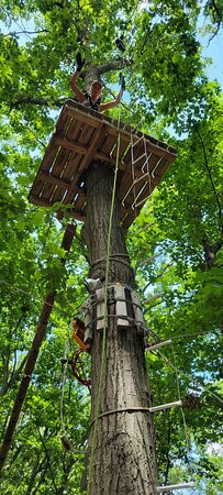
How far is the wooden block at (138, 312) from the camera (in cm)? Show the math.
Edge pixels: (134, 290), (141, 333)
True size ≈ 28.7 cm
Apparent size = sqrt((141 - 134)^2 + (333 - 290)^2) = 44 px
Focal length ≈ 370 px
Distance from the camera = focal length * true size / apparent size = 370 * 28.7 / 44 = 241.3 cm
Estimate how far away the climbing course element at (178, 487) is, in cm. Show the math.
Edge pixels: (157, 490), (194, 484)
True size ≈ 18.0 cm
Apparent size = sqrt((194 - 157)^2 + (490 - 484)^2) = 37 px
Distance from the camera = focal length * true size / apparent size = 370 * 18.0 / 37 = 180.0 cm
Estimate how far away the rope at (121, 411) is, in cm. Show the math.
Edge pixels: (90, 421), (149, 407)
True size ≈ 31.5 cm
Apparent size = sqrt((149 - 90)^2 + (421 - 407)^2) = 61 px
Distance from the camera = focal length * true size / apparent size = 370 * 31.5 / 61 = 191.1 cm
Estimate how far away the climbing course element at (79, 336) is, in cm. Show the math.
Edge pixels: (77, 317), (81, 349)
True size ≈ 23.5 cm
Apparent size = sqrt((81 - 77)^2 + (349 - 317)^2) = 32 px
Distance from the camera = focal length * true size / apparent size = 370 * 23.5 / 32 = 271.7 cm
